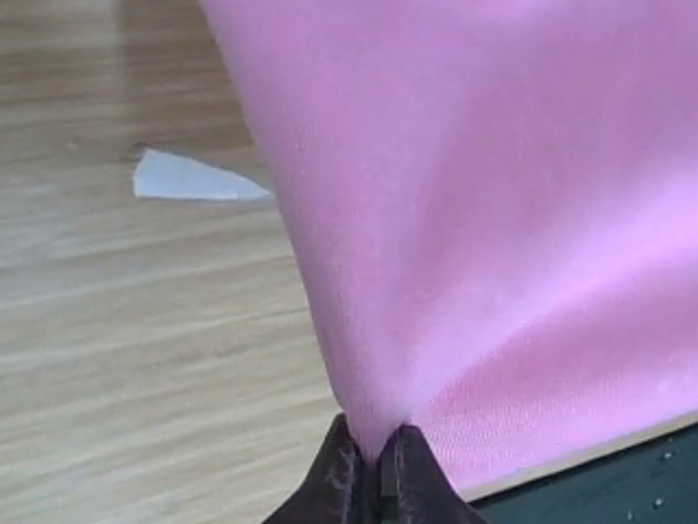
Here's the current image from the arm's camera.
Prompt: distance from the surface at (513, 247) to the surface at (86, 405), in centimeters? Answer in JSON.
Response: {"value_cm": 12.6}

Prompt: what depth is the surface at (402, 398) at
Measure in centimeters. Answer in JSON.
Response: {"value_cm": 14.6}

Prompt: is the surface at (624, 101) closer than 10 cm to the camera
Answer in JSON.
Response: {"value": false}

